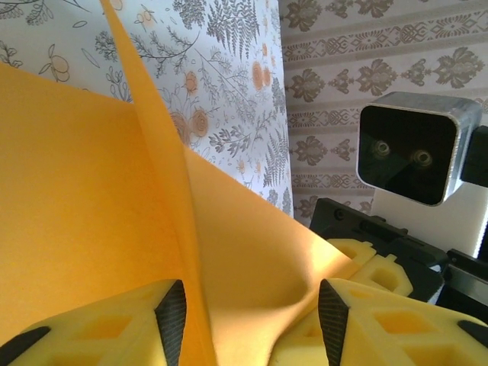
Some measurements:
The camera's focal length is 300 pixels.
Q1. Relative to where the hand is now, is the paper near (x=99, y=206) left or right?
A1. left

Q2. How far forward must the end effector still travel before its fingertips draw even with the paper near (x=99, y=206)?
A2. Approx. 79 mm.

